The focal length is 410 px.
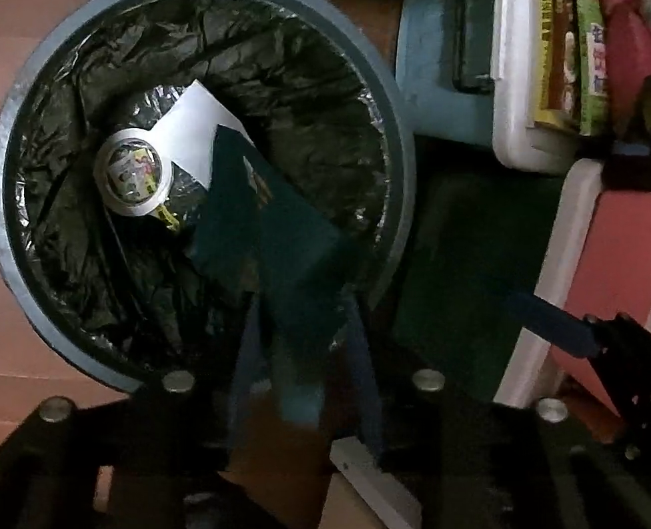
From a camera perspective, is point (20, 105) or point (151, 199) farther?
point (151, 199)

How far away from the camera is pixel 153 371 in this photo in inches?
9.56

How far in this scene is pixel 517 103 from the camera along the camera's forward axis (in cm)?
37.8

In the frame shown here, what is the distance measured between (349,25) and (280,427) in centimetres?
63.8

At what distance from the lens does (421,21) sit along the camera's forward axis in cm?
50.7

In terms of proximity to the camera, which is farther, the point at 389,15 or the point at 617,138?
the point at 389,15

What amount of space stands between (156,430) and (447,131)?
517 mm

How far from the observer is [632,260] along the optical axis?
1.043 feet

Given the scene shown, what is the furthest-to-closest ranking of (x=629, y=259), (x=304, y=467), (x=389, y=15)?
(x=304, y=467) → (x=389, y=15) → (x=629, y=259)

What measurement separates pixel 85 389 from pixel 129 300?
1.117 ft

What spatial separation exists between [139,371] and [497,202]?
45.6 centimetres

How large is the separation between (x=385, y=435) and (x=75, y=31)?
217 mm

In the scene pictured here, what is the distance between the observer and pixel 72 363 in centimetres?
20.3

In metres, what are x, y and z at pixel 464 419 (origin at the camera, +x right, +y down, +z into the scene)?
(0.028, 0.032, 0.077)

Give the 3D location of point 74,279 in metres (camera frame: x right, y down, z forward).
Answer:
(-0.166, 0.015, 0.237)

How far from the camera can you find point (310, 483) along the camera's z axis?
2.525 ft

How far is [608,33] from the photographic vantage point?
0.309 m

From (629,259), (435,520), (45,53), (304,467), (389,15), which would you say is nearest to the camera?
(435,520)

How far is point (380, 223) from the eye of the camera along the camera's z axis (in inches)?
11.56

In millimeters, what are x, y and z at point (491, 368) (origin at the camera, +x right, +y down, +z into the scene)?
(215, 141, 493)

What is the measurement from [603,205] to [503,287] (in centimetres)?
17.0

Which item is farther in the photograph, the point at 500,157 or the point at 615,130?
the point at 500,157

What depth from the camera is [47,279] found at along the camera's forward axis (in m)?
0.204
